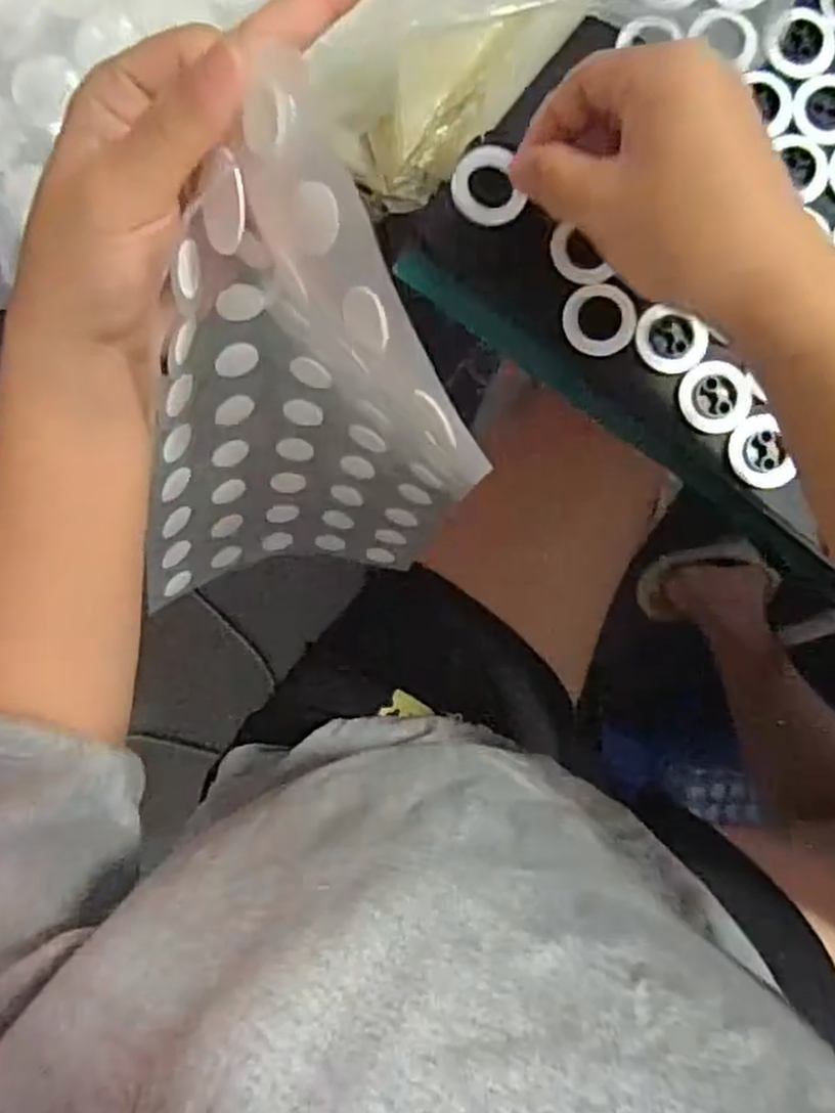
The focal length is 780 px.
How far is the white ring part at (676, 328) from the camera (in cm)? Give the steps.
Edges: (634, 339), (709, 339)
Physical size ≈ 2.9 cm
Size in pixels = 709 - 634 = 75 px
Depth = focal length · physical size / size in pixels = 780 · 2.9 / 75 = 30.2 cm
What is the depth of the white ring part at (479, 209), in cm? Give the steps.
Edges: (488, 144), (488, 227)
Physical size ≈ 3.1 cm
Size in pixels = 227 - 144 = 83 px
Depth = focal length · physical size / size in pixels = 780 · 3.1 / 83 = 29.1 cm
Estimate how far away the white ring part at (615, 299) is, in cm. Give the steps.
Edges: (561, 319), (637, 319)
Physical size ≈ 3.0 cm
Size in pixels = 637 - 561 = 76 px
Depth = focal length · physical size / size in pixels = 780 · 3.0 / 76 = 30.8 cm
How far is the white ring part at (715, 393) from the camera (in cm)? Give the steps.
Edges: (677, 397), (753, 397)
Physical size ≈ 3.0 cm
Size in pixels = 753 - 677 = 76 px
Depth = focal length · physical size / size in pixels = 780 · 3.0 / 76 = 30.8 cm
